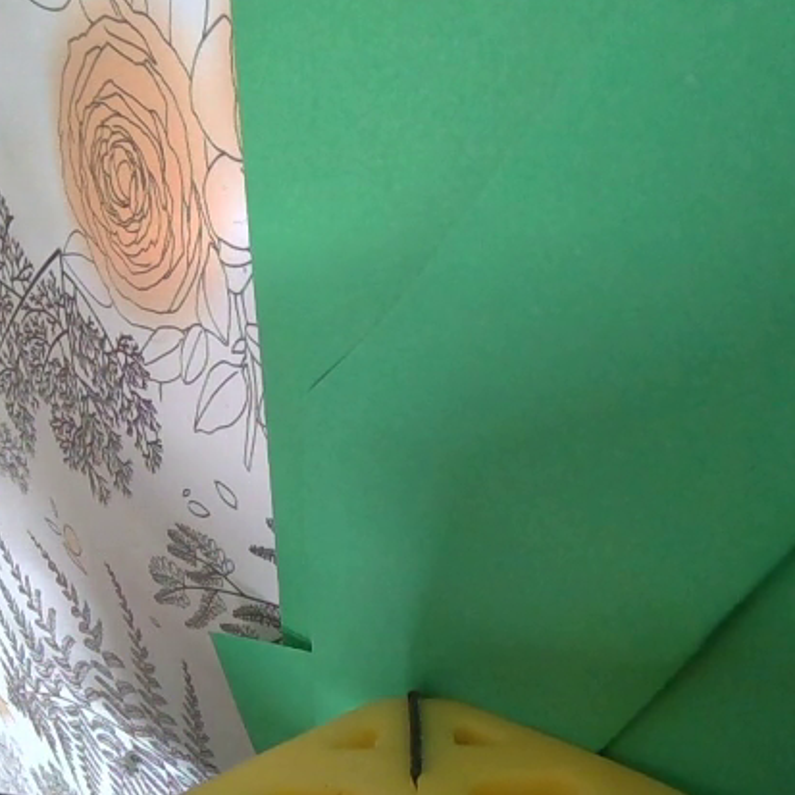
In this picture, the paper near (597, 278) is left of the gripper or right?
right
